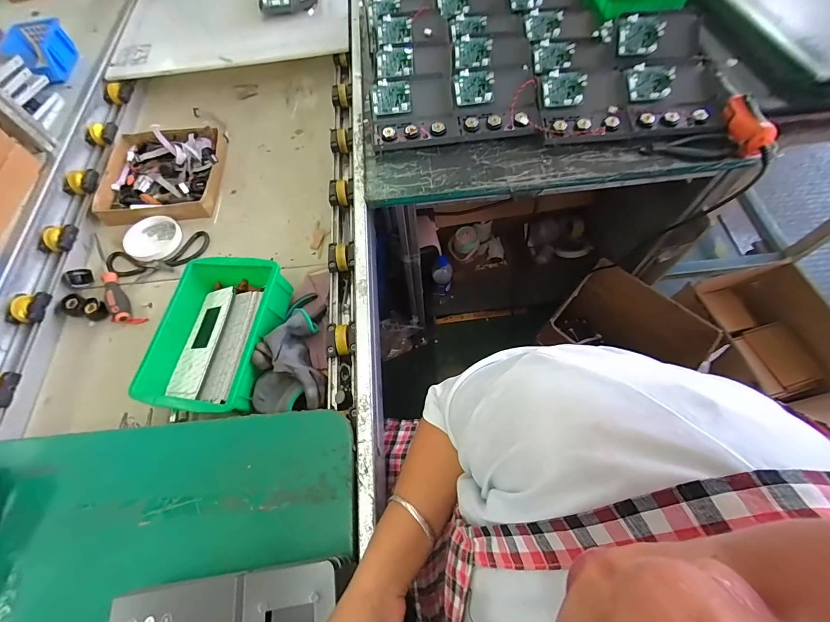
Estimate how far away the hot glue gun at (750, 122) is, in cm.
60.8
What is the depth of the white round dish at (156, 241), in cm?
73.6
